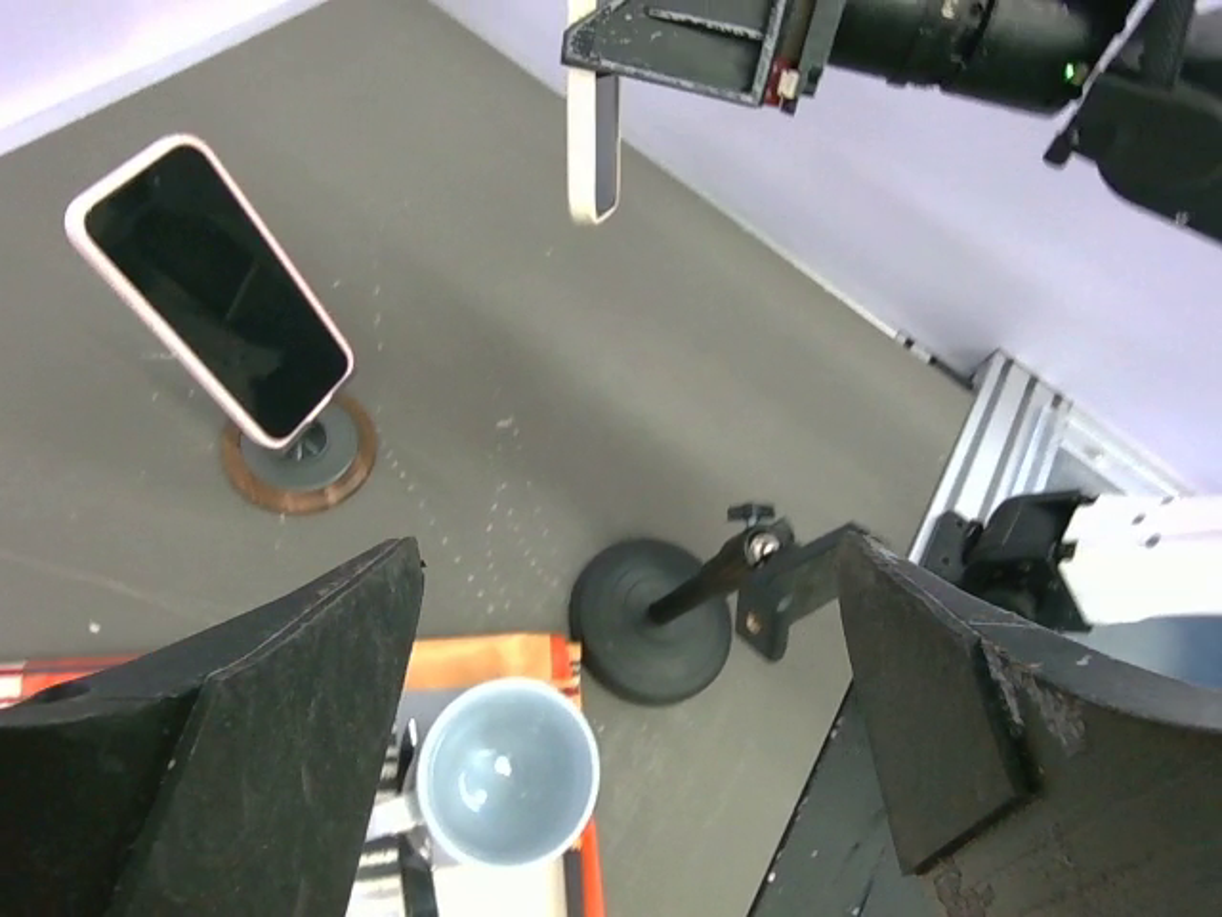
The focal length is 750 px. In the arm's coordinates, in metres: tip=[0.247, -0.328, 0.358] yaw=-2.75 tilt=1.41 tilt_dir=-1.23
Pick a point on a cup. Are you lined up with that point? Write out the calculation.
Cup: pixel (503, 793)
Spot straight below the gripper: (468, 770)
Gap right in the image ≈ 0.020 m
Gap up in the image ≈ -0.012 m
Image right, in the arm's axes = (cos(yaw), sin(yaw)) = (cos(-2.75), sin(-2.75)) = (-0.924, -0.382)
Image up, in the arm's axes = (-sin(yaw), cos(yaw)) = (0.382, -0.924)
Move = gap right · image right + gap up · image up = 0.020 · (-0.924, -0.382) + (-0.012) · (0.382, -0.924) = (-0.023, 0.003) m
Target = tip + move = (0.247, -0.328) + (-0.023, 0.003) = (0.224, -0.325) m
Distance to move = √((-0.023)² + 0.003²) = 0.023 m
Lined up (within 0.02 m)? 0.023 ≥ 0.02, so no
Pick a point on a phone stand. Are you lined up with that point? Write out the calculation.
Phone stand: pixel (302, 478)
Spot straight below the gripper: (468, 770)
Gap right in the image ≈ -0.121 m
Gap up in the image ≈ 0.168 m
Image right, in the arm's axes = (cos(yaw), sin(yaw)) = (cos(-2.75), sin(-2.75)) = (-0.924, -0.382)
Image up, in the arm's axes = (-sin(yaw), cos(yaw)) = (0.382, -0.924)
Move = gap right · image right + gap up · image up = -0.121 · (-0.924, -0.382) + 0.168 · (0.382, -0.924) = (0.176, -0.109) m
Target = tip + move = (0.247, -0.328) + (0.176, -0.109) = (0.423, -0.437) m
Distance to move = √(0.176² + (-0.109)²) = 0.207 m
Lined up (within 0.02 m)? 0.207 ≥ 0.02, so no
